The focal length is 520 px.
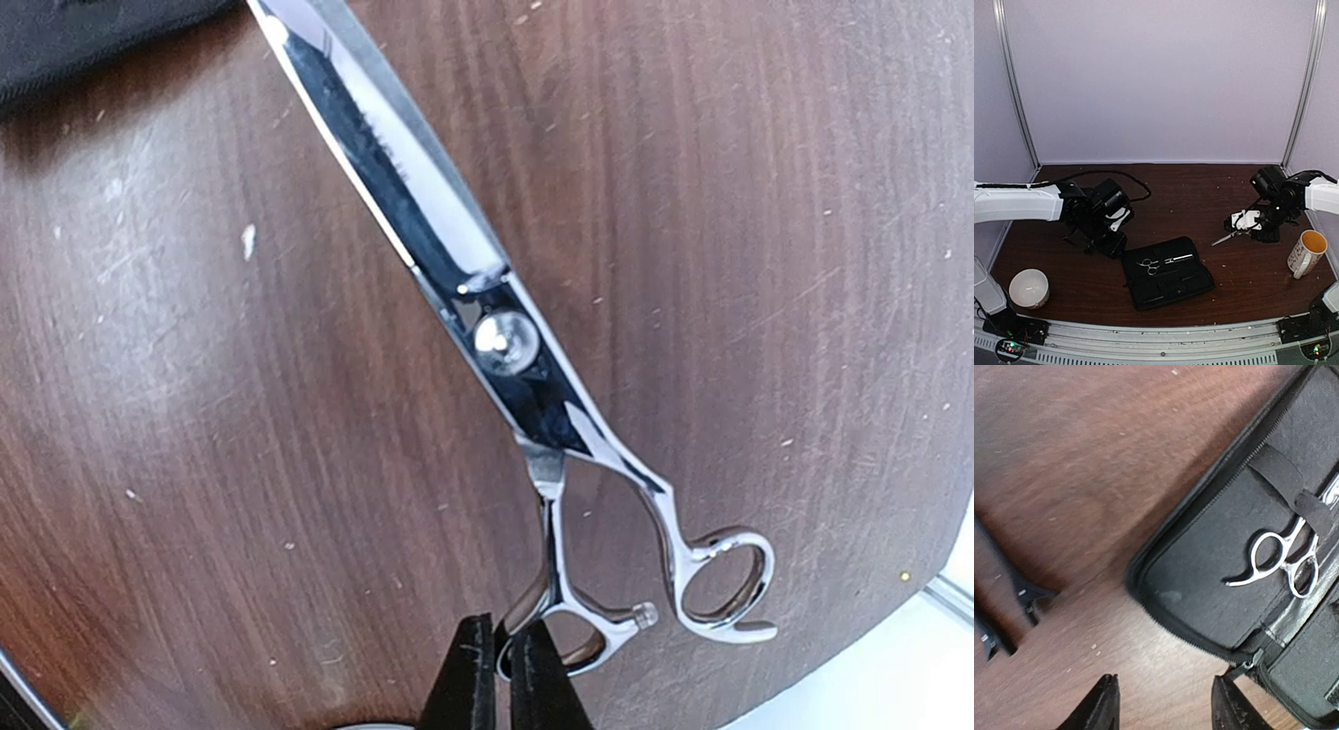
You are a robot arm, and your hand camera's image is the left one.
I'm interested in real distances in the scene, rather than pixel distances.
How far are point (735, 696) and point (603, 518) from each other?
9.19 inches

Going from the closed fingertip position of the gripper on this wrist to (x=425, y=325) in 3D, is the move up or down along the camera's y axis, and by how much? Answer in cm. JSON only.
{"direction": "up", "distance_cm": 6.5}

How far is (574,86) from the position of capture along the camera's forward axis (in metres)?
0.144

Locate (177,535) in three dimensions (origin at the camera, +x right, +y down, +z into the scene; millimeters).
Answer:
(-109, 60, 148)

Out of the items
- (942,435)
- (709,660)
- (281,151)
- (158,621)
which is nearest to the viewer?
(281,151)

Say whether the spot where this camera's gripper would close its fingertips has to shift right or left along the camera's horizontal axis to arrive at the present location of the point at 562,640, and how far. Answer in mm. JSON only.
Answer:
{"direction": "right", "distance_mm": 28}

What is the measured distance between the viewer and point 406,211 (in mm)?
67

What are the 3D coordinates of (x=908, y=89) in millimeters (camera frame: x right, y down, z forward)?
(218, -143, 184)

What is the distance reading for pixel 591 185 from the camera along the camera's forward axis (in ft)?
0.509

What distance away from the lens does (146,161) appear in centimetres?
11.6

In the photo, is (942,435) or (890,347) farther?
(942,435)

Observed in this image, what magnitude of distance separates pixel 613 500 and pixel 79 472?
0.196 meters

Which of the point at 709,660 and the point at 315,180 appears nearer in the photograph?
the point at 315,180

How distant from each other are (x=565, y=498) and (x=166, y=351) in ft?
0.473

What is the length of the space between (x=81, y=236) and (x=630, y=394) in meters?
0.189

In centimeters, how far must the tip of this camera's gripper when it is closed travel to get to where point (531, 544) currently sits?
9.7

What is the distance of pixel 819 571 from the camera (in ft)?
0.859

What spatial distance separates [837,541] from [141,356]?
0.361 m

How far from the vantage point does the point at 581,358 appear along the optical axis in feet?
0.560

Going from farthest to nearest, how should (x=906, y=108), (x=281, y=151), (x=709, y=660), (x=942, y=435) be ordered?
(x=942, y=435), (x=709, y=660), (x=906, y=108), (x=281, y=151)

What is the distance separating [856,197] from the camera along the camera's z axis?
0.622 ft

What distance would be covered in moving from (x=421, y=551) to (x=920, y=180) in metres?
0.307

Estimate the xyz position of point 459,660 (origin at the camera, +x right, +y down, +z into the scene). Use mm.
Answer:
(-5, 48, 74)

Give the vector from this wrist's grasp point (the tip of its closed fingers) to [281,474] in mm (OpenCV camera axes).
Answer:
(-69, -19, 61)

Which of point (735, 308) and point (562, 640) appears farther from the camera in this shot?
point (562, 640)

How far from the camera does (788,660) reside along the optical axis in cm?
28.9

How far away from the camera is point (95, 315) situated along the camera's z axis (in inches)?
4.84
